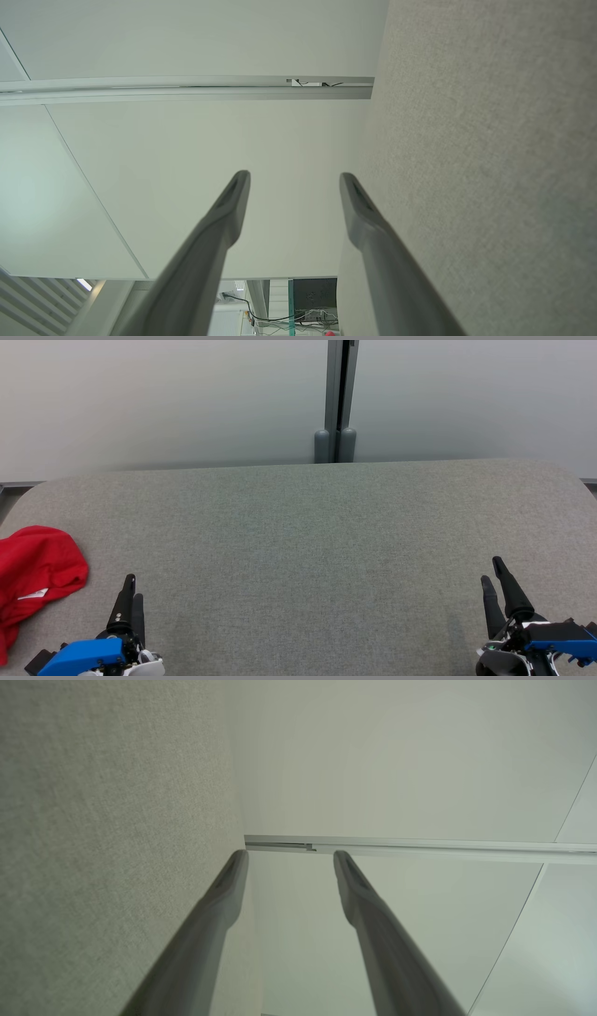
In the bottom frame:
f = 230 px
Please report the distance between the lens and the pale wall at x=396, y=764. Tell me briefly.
0.627 metres.

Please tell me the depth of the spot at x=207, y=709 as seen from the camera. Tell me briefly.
The camera is 0.265 metres from the spot at x=207, y=709.

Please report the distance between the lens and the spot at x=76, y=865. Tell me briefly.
That's 0.124 metres.

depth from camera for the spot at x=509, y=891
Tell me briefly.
That's 0.771 metres.

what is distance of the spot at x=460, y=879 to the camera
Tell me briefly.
I'd say 0.763 metres.

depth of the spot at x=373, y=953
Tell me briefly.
0.065 metres.

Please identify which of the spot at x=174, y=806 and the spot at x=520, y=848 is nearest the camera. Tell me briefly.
The spot at x=174, y=806 is closer.

